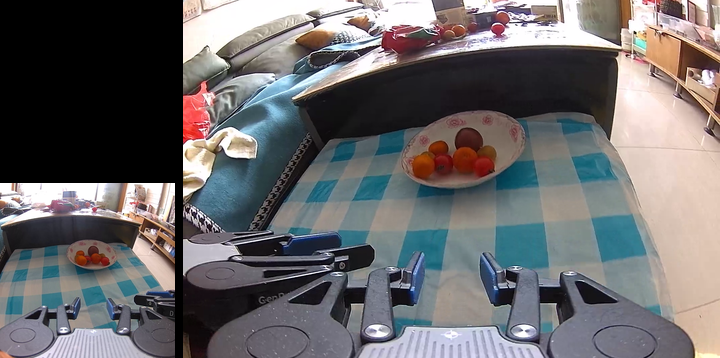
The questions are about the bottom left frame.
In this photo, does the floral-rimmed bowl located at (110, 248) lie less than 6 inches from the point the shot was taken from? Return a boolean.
False

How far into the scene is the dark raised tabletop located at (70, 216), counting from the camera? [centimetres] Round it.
33

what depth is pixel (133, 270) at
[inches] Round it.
13

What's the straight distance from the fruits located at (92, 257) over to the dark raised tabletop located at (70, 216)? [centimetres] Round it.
17

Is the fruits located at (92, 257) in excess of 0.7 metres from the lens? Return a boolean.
False

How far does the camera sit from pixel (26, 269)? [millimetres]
300

